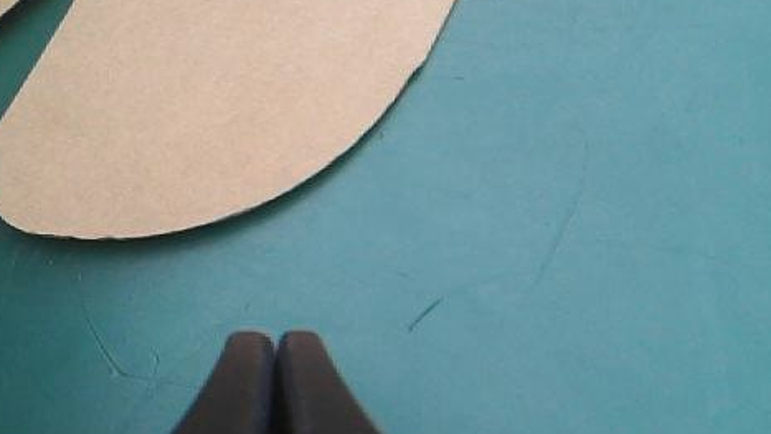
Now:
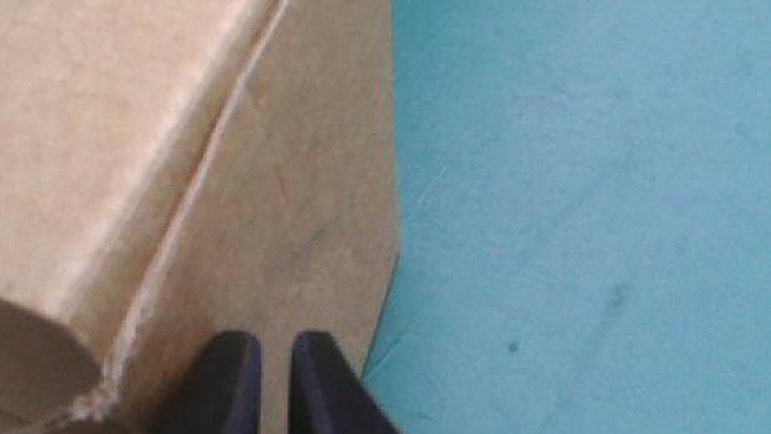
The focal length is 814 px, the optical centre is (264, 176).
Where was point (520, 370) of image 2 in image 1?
out of view
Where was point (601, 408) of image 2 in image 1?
out of view
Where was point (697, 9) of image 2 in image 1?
out of view
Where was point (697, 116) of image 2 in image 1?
out of view
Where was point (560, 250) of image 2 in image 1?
out of view
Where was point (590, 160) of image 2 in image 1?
out of view
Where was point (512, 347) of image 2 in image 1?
out of view
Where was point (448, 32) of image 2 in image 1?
out of view
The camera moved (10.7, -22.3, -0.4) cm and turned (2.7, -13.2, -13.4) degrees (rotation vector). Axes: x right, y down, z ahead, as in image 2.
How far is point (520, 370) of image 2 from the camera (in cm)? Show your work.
In image 1: out of view, so can't triangulate
Estimated depth ≈ 26.8 cm
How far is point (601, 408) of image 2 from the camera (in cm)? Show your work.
In image 1: out of view, so can't triangulate
Estimated depth ≈ 26.0 cm
